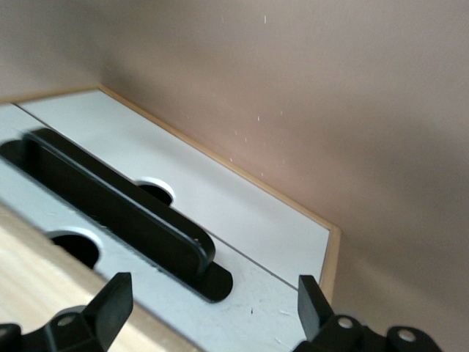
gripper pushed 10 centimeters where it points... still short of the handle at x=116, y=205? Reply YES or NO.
NO
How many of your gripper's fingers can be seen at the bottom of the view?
Two gripper fingers can be seen.
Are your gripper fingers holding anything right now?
No, your gripper fingers are open and empty.
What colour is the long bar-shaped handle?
Black
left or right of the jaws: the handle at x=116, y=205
Left
